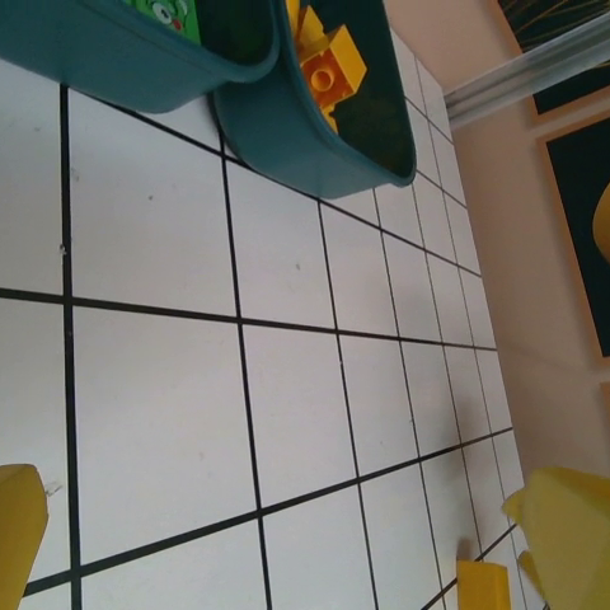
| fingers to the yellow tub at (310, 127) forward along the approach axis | 8.1 in |
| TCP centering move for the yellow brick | right 6.4 in, down 12.1 in |
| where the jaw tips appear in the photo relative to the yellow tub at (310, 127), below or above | below |
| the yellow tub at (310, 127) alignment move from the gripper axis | right 0.6 in, up 1.6 in |
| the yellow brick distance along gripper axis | 7.6 in |
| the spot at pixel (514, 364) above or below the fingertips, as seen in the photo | above |
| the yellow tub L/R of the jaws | right |
